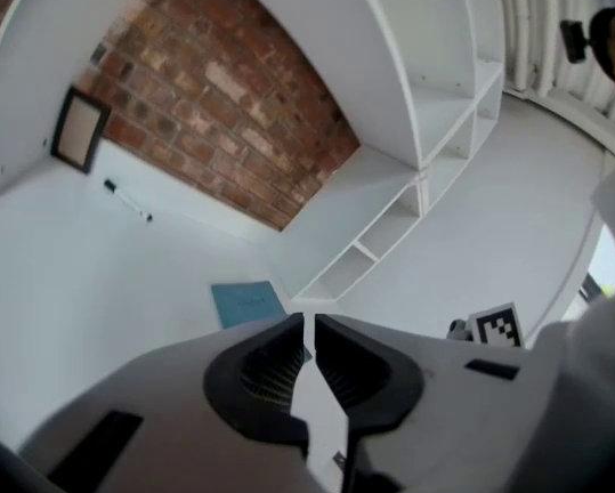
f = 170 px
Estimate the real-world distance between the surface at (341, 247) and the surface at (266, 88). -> 47.6 cm.
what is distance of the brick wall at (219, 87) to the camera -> 29.0 cm.
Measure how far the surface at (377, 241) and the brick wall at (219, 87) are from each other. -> 73.5 cm.
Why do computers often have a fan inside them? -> A fan moves air over the hot parts so they don't overheat.
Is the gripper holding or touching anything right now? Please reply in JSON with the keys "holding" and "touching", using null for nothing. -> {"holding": null, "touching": null}
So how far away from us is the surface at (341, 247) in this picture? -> 46.1 cm.
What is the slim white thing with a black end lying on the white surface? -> It looks like a marker pen with a black cap.
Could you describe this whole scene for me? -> A gripper with black fingers points toward a white surface with a few items resting on it, seen through a strongly curved wide-angle view. Behind it are white shelves with empty compartments and a patch of exposed reddish brick. The room looks bright and mostly white.
